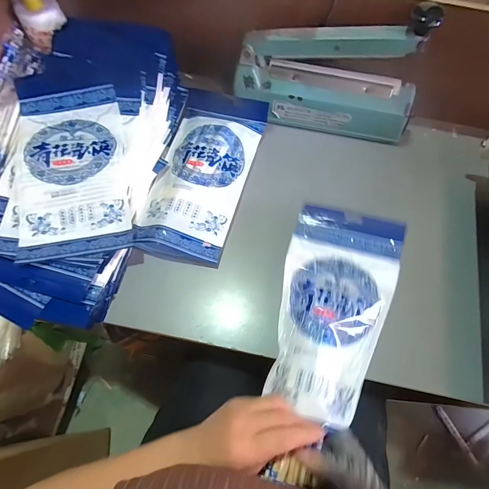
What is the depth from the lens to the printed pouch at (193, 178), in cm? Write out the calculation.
Opposite edges: (226, 96), (171, 260)
True size parallel to the image plane ≈ 28.3 cm
Size in pixels = sqrt((226 - 171)^2 + (260 - 96)^2) = 173 px
Focal length ≈ 300 px
Depth = focal length * true size / size in pixels = 300 * 28.3 / 173 = 49.1 cm
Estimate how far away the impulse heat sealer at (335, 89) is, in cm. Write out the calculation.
Opposite edges: (234, 86), (415, 87)
True size parallel to the image plane ≈ 29.2 cm
Size in pixels = sqrt((415 - 234)^2 + (87 - 86)^2) = 181 px
Depth = focal length * true size / size in pixels = 300 * 29.2 / 181 = 48.4 cm
